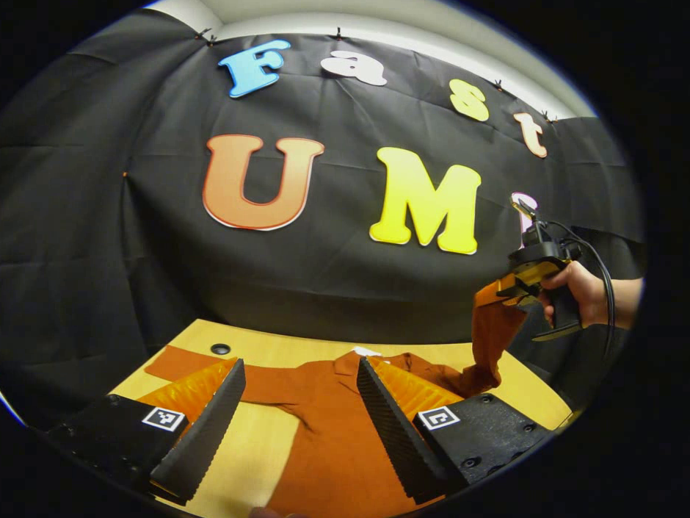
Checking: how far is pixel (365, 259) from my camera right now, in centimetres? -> 63.2
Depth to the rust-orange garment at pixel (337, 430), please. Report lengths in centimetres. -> 30.4
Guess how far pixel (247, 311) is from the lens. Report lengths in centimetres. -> 65.3
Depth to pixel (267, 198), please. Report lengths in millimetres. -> 585
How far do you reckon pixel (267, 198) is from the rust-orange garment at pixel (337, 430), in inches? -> 24.6
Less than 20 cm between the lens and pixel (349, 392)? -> no
